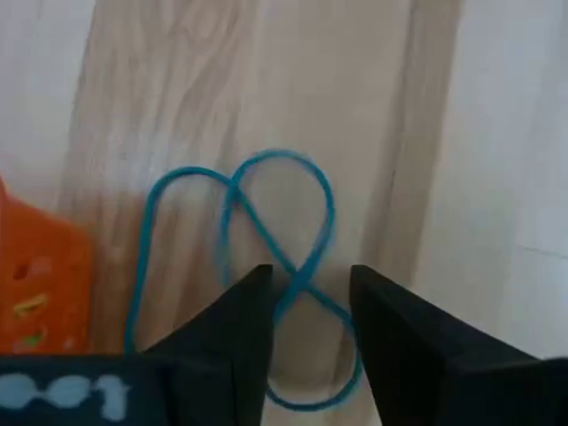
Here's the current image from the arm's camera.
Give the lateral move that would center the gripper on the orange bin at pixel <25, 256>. left 2.1 in
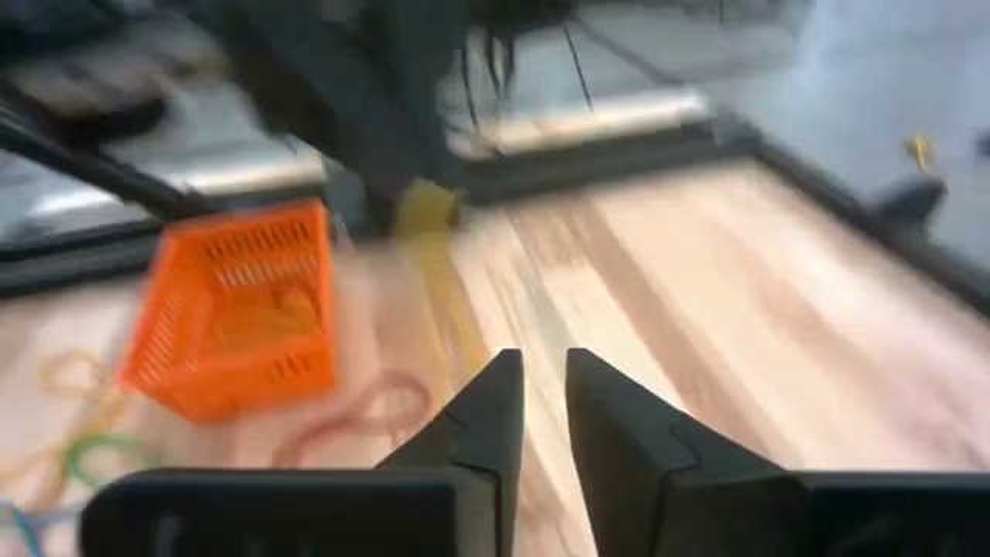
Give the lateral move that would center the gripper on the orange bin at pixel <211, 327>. left 8.6 in
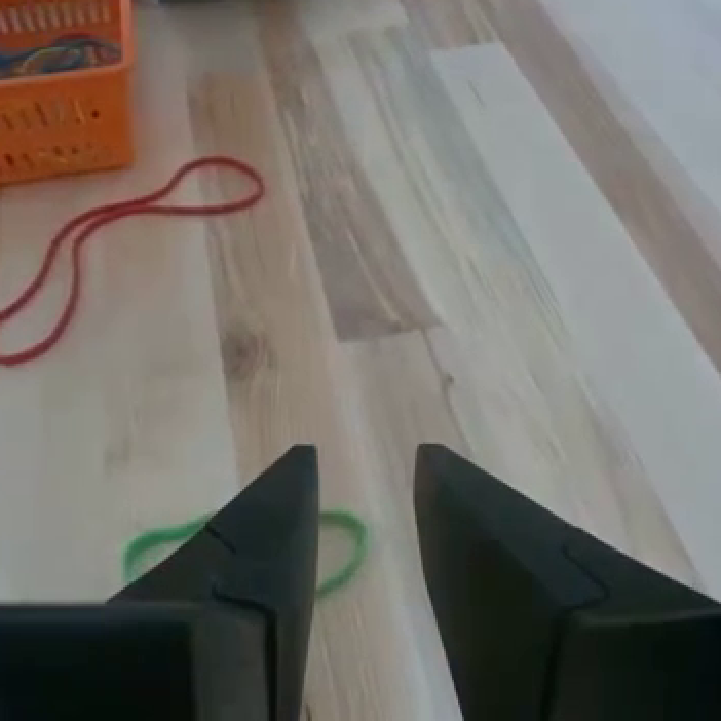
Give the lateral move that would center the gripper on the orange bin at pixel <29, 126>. left 4.9 in
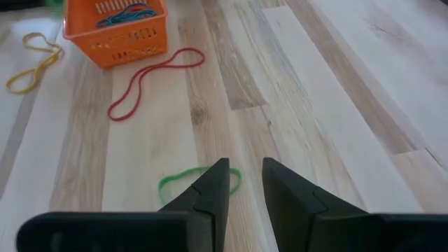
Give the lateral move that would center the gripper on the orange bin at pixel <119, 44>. left 5.5 in
